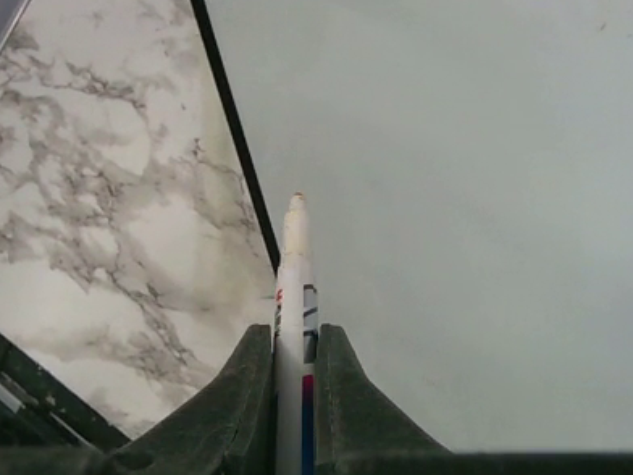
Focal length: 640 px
Looking at this photo, what's the depth of the spot at x=488, y=382? Use a full sentence. Answer: In camera coordinates, the spot at x=488, y=382 has a depth of 30.6 cm.
Looking at this photo, what's the depth of the spot at x=440, y=115? Use a full sentence. Answer: In camera coordinates, the spot at x=440, y=115 has a depth of 26.9 cm.
Looking at this photo, what's the depth of the spot at x=70, y=147? Use a full sentence. Answer: In camera coordinates, the spot at x=70, y=147 has a depth of 54.8 cm.
